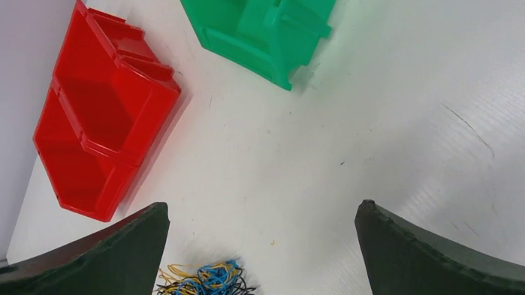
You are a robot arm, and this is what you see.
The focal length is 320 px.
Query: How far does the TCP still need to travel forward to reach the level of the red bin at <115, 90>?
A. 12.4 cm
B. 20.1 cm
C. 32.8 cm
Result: C
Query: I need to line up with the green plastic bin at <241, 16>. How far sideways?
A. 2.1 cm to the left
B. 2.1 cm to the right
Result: A
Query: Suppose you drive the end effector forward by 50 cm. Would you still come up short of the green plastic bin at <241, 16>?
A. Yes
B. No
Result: B
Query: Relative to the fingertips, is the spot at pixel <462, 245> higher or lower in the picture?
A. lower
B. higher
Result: A
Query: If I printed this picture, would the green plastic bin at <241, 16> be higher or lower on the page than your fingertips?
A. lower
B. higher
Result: B
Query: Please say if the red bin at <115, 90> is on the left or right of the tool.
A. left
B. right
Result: A
